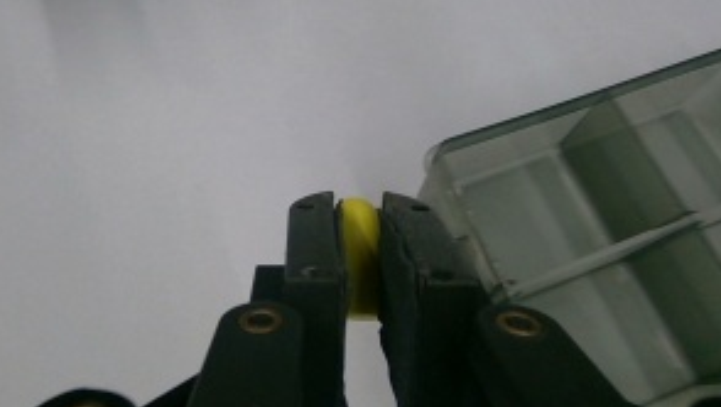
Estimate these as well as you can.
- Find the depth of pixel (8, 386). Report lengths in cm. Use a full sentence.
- The camera is separated from pixel (8, 386) by 16.9 cm.
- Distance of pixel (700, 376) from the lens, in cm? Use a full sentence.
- From where the picture was taken, pixel (700, 376) is about 19.1 cm away.
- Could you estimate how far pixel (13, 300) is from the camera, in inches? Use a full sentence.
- From the lens, pixel (13, 300) is about 7.1 in away.
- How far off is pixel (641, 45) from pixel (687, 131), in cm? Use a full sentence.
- In the real scene, pixel (687, 131) and pixel (641, 45) are separated by 4.6 cm, point to point.
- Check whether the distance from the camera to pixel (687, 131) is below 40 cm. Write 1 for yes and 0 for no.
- 1
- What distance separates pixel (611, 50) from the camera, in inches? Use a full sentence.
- The camera is separated from pixel (611, 50) by 9.7 in.
